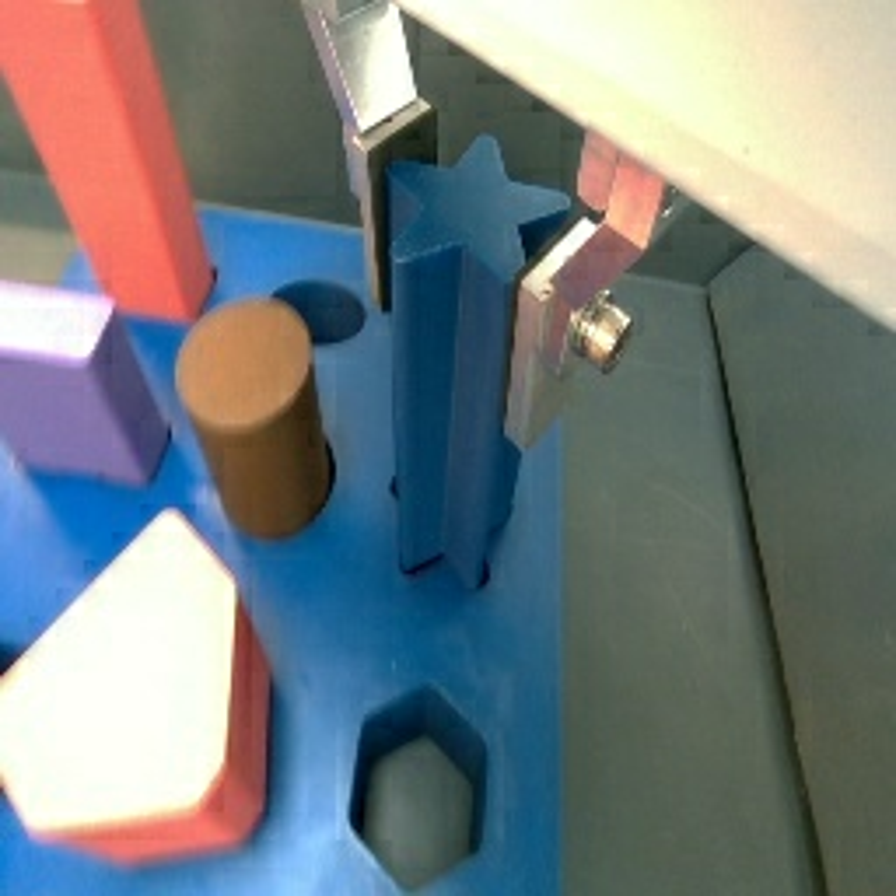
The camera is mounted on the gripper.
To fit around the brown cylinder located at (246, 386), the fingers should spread 3 centimetres.
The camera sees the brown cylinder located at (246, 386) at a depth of 16 centimetres.
